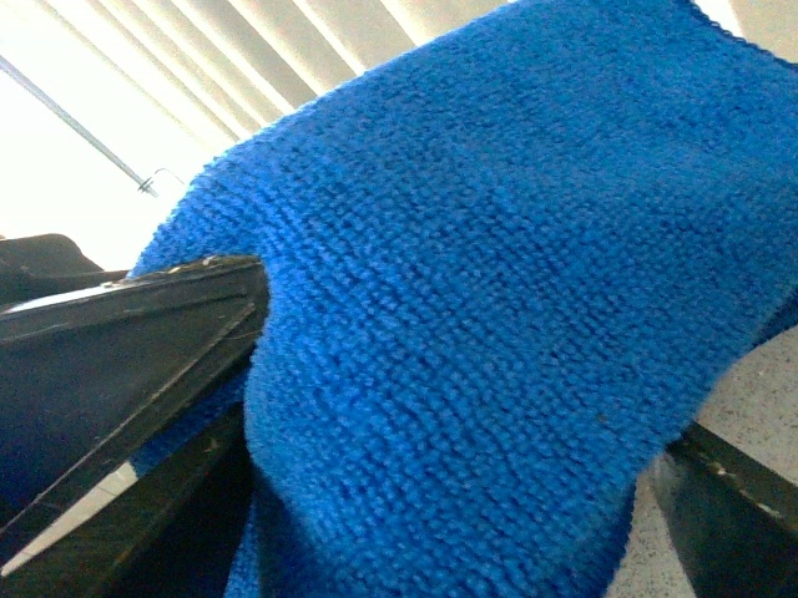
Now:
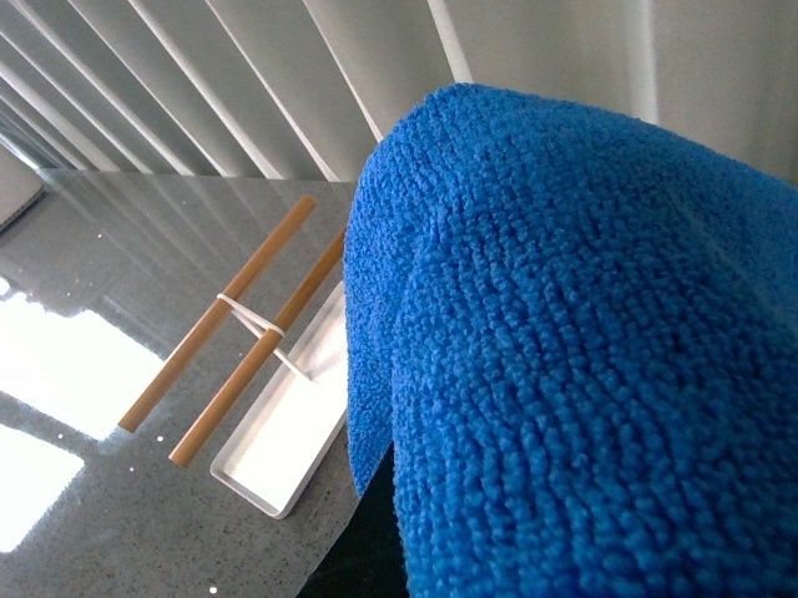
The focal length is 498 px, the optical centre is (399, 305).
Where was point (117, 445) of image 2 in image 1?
hidden
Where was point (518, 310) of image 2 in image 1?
moved
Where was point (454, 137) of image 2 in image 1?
moved
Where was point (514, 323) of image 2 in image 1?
moved
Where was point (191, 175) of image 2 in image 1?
hidden
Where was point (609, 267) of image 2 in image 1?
moved
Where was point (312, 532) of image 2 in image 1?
out of view
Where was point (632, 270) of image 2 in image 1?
moved
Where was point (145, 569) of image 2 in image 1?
out of view
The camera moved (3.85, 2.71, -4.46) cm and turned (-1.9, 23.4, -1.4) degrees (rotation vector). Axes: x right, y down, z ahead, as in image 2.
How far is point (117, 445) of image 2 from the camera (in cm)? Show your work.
Same point in image 1: hidden, so can't triangulate
Depth by eye ≈ 55.1 cm
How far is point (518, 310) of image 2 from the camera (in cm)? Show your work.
Same point in image 1: it moved, so can't triangulate
Depth by eye ≈ 6.1 cm
